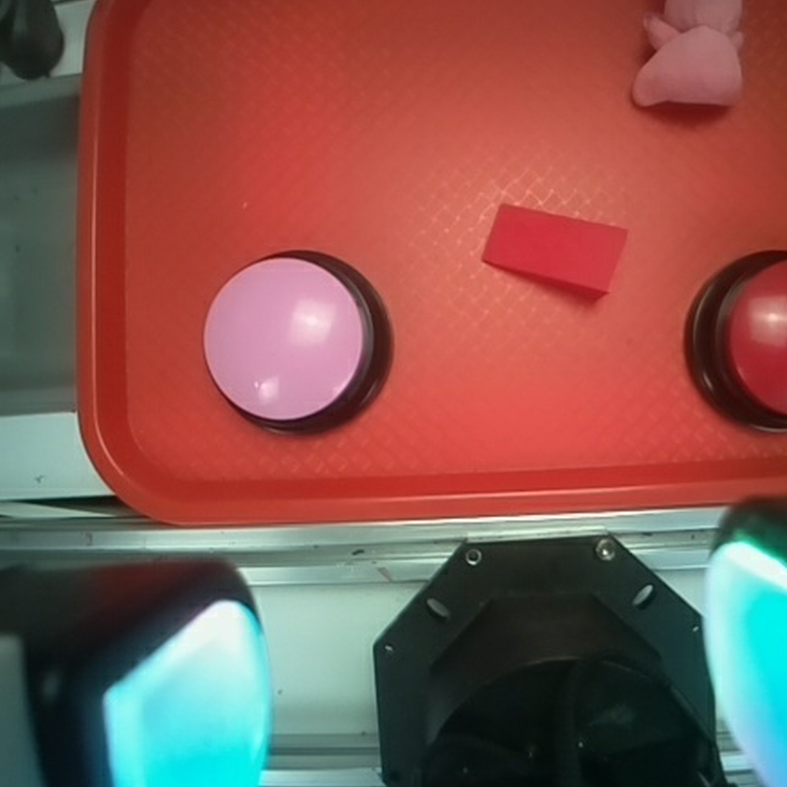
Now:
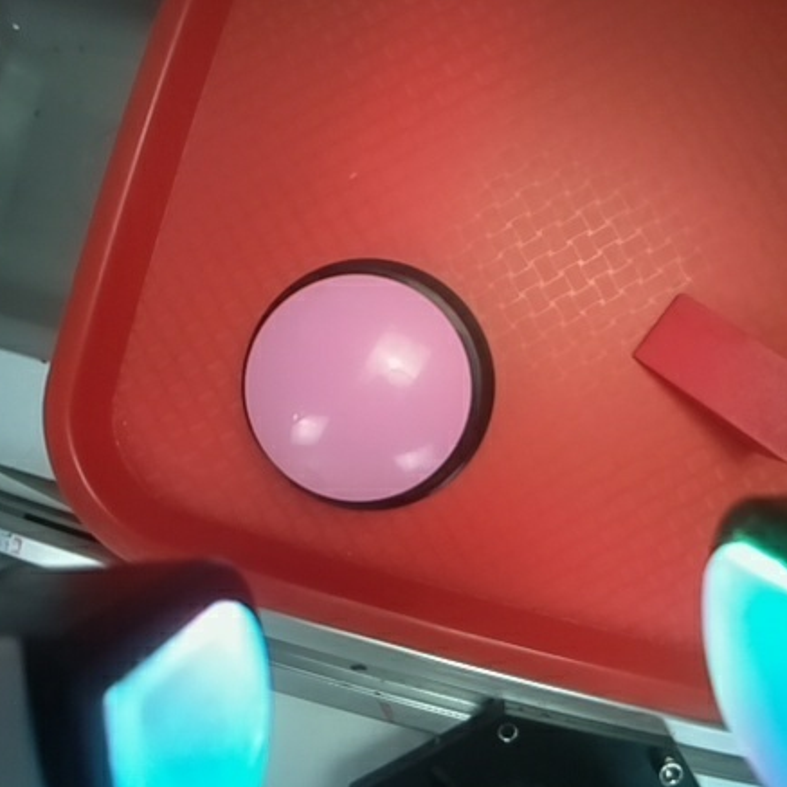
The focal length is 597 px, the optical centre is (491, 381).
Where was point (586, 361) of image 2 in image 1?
[449, 275]
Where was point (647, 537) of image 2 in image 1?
[539, 388]
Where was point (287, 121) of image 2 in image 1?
[188, 184]
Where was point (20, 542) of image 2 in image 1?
[91, 536]
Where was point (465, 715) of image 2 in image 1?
[443, 559]
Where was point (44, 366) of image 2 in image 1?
[74, 413]
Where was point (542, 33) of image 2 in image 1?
[343, 61]
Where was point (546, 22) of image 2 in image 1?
[343, 53]
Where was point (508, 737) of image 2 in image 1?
[475, 560]
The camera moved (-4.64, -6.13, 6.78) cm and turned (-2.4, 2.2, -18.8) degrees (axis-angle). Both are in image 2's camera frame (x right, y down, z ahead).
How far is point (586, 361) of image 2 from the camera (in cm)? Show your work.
Match in image 1: (449, 275)
Lens distortion: small
With the camera's turn undone = (449, 275) rotated by (2.4, -2.2, 18.8) degrees = (467, 237)
Parallax in y = 237 - 361 = -124 px
Pixels from centre = 237 - 381 = -144 px
Depth = (focal length * move down - pixels from centre * move ahead) / parallax = (597 * (-6.13) - (-144) * 6.78) / (-124) = (-3659.61 - (-976.32)) / (-124) = -2683.29 / (-124) = 21.6 cm
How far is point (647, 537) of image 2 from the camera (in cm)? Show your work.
Match in image 1: (539, 388)
Lens distortion: small
With the camera's turn undone = (539, 388) rotated by (2.4, -2.2, 18.8) degrees = (516, 375)
Parallax in y = 375 - 537 = -162 px
Pixels from centre = 375 - 381 = -6 px
Depth = (focal length * move down - pixels from centre * move ahead) / parallax = (597 * (-6.13) - (-6) * 6.78) / (-162) = (-3659.61 - (-40.68)) / (-162) = -3618.93 / (-162) = 22.3 cm
